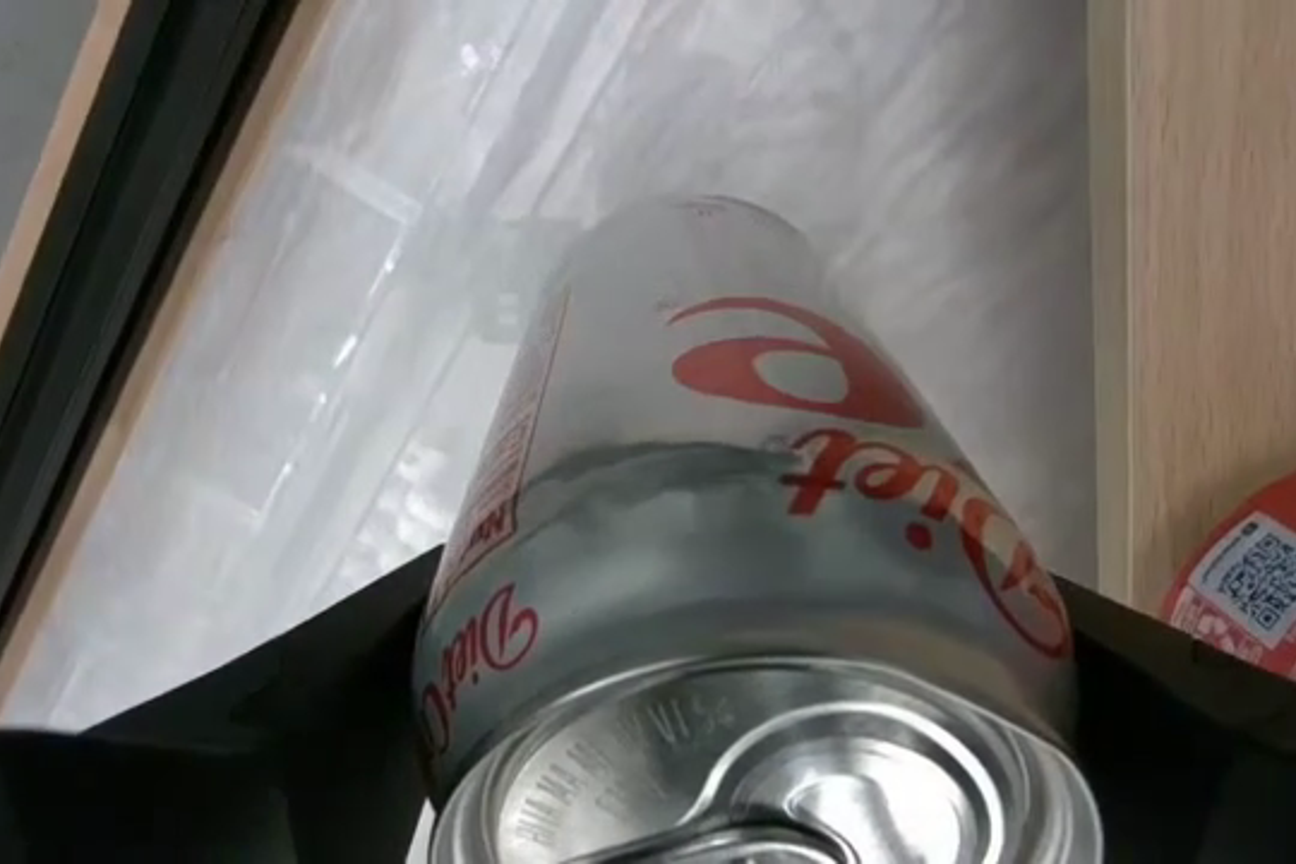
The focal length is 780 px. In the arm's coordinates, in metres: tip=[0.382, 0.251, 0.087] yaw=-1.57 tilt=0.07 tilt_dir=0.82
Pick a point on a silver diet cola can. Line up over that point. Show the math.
Silver diet cola can: pixel (759, 457)
Going straight down, the gripper lands at: (692, 575)
Gap right in the image ≈ 0.005 m
Gap up in the image ≈ 0.028 m
Image right, in the arm's axes = (cos(yaw), sin(yaw)) = (cos(-1.57), sin(-1.57)) = (0.001, -1.000)
Image up, in the arm's axes = (-sin(yaw), cos(yaw)) = (1.000, 0.001)
Move = gap right · image right + gap up · image up = 0.005 · (0.001, -1.000) + 0.028 · (1.000, 0.001) = (0.028, -0.005) m
Target = tip + move = (0.382, 0.251) + (0.028, -0.005) = (0.410, 0.246) m
Distance to move = √(0.028² + (-0.005)²) = 0.028 m
Lined up to begin with (within 0.02 m)? 0.028 ≥ 0.02, so no
